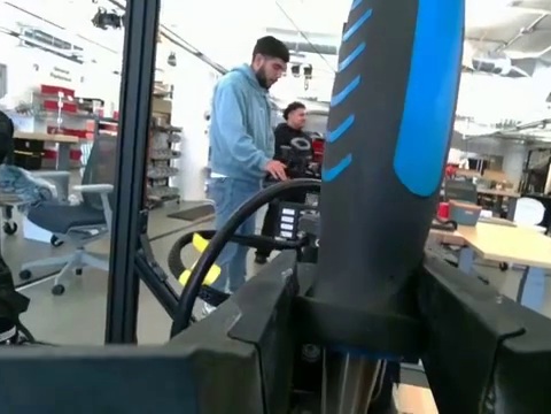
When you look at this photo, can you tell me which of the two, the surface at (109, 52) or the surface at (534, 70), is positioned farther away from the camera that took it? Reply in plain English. As for the surface at (109, 52) and the surface at (534, 70), the farther away is the surface at (109, 52).
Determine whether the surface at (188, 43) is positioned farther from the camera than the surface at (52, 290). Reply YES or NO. YES.
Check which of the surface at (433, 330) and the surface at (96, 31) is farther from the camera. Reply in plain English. Of the pair the surface at (433, 330) and the surface at (96, 31), the one farther out is the surface at (96, 31).
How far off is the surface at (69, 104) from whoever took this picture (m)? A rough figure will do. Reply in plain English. In this image, the depth of the surface at (69, 104) is roughly 5.0 meters.
